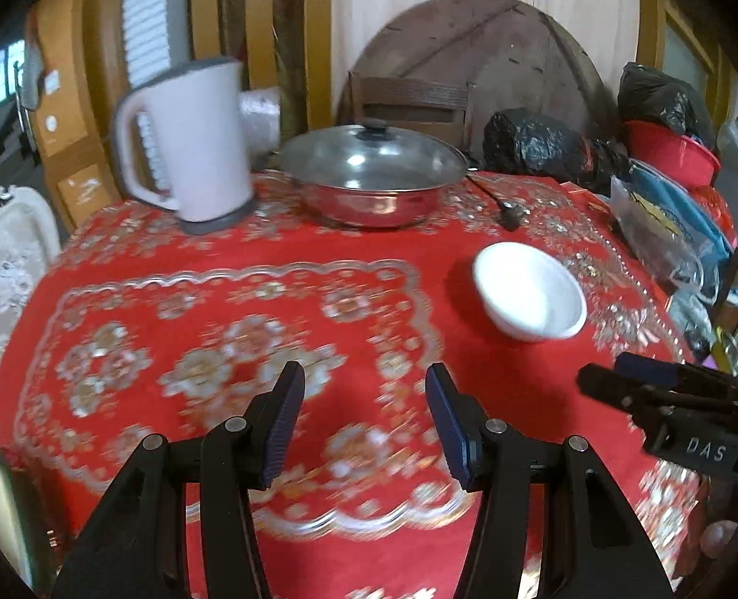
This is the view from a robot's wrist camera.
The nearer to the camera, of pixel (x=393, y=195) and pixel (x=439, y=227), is pixel (x=393, y=195).
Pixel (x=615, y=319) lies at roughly two hundred ninety-four millimetres from the camera.
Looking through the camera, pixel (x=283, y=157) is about three hundred sixty-four millimetres away.
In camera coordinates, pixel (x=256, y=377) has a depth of two hundred thirty-five millimetres.
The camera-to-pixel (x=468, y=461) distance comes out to sixty-eight millimetres.
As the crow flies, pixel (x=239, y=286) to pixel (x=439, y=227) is two hundred seventy-two millimetres.
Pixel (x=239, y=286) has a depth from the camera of three hundred five millimetres.
